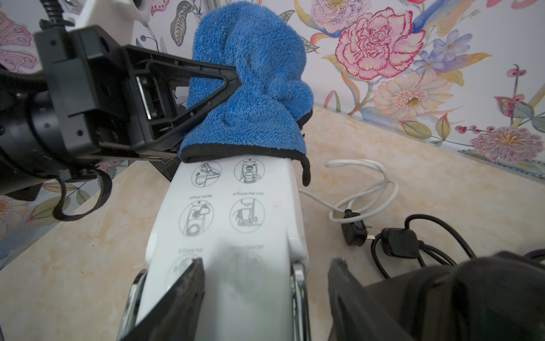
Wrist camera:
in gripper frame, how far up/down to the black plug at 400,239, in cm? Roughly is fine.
down: 13 centimetres

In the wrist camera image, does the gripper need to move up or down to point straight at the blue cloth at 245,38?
up

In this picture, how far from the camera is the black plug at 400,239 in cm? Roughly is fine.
roughly 29 centimetres

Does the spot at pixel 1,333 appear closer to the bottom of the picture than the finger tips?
yes

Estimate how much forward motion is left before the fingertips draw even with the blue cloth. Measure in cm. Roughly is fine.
roughly 10 centimetres

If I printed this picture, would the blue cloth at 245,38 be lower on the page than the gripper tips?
no

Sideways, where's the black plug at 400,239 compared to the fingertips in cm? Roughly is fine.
right: 20 centimetres

